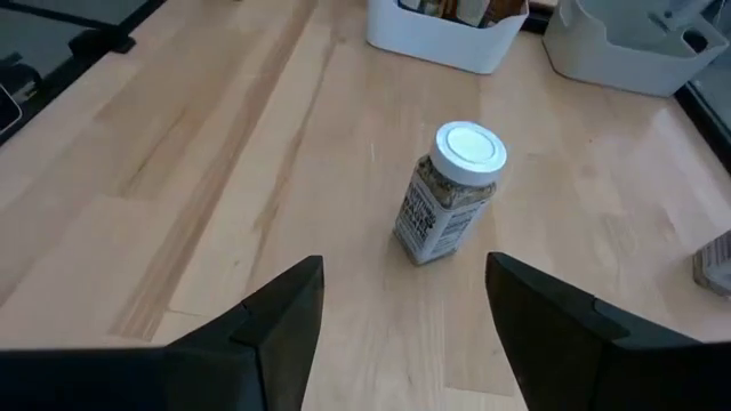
Measure the width of the white-capped jar seen at (452,186) from the image. Round it. Answer in a sentence. The white-capped jar seen at (452,186) is approximately 0.05 meters in width.
Please tell me the depth of the white-capped jar seen at (452,186) as seen from the camera. Round it. Answer in a sentence. From where the picture was taken, the white-capped jar seen at (452,186) is about 0.23 meters away.
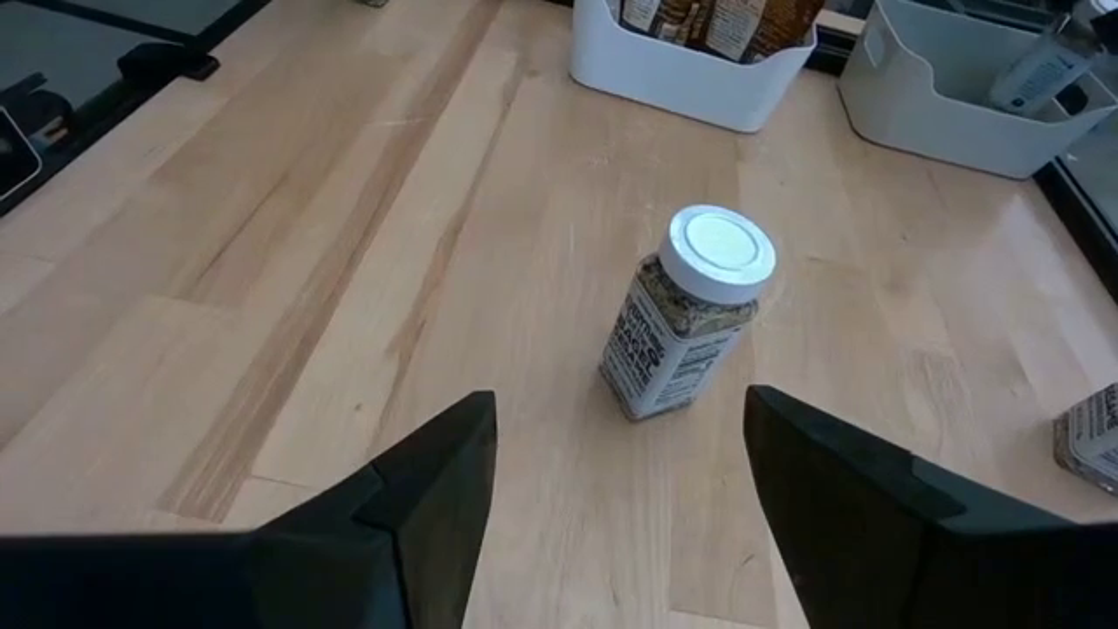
Please tell me the depth of the white-capped jar seen at (689,308) as seen from the camera. Round it. Answer in a sentence. From where the picture was taken, the white-capped jar seen at (689,308) is about 0.23 meters away.
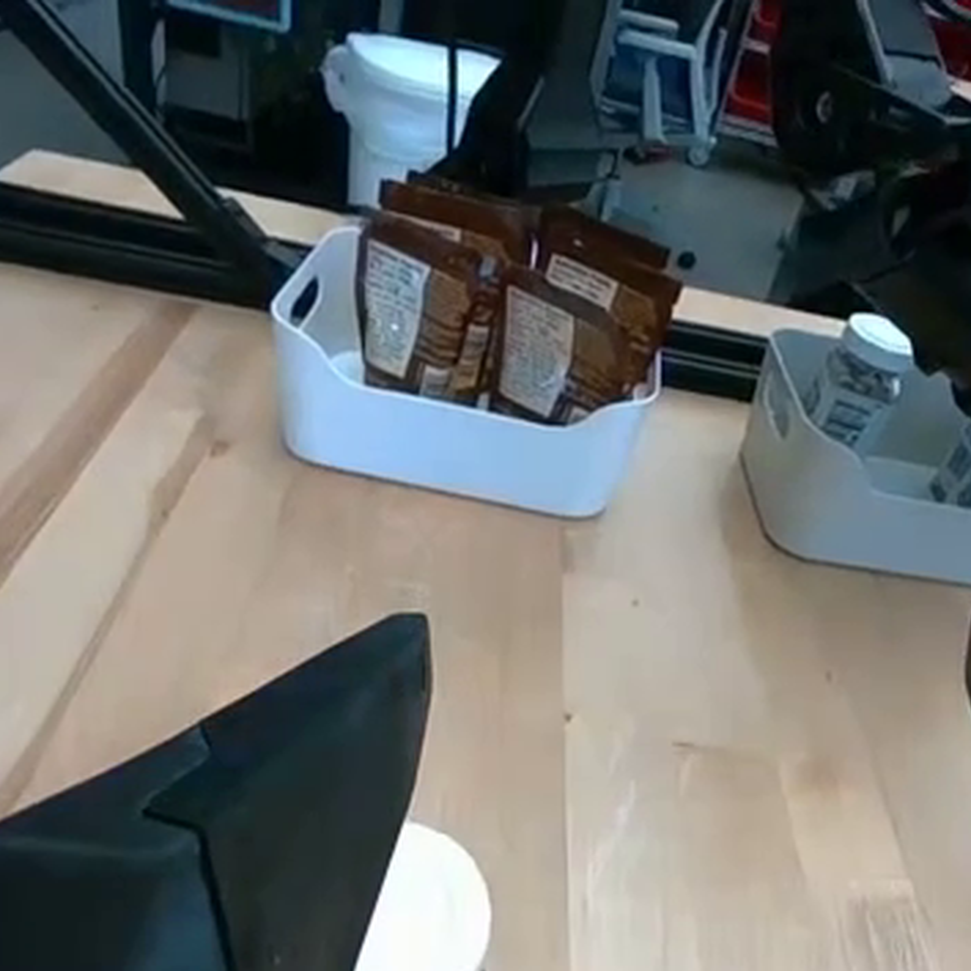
Please tell me the depth of the small brown crinkled packet seen at (560,346) as seen from the camera. Round it. Answer in a sentence. From where the picture was taken, the small brown crinkled packet seen at (560,346) is about 0.45 meters away.
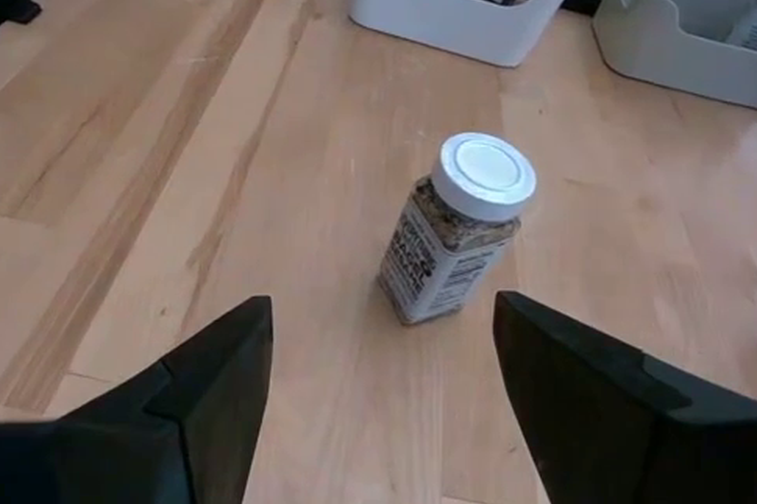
Please tell me the depth of the white-capped jar seen at (459,220) as seen from the camera. Round it. Answer in a sentence. From where the picture was taken, the white-capped jar seen at (459,220) is about 0.23 meters away.
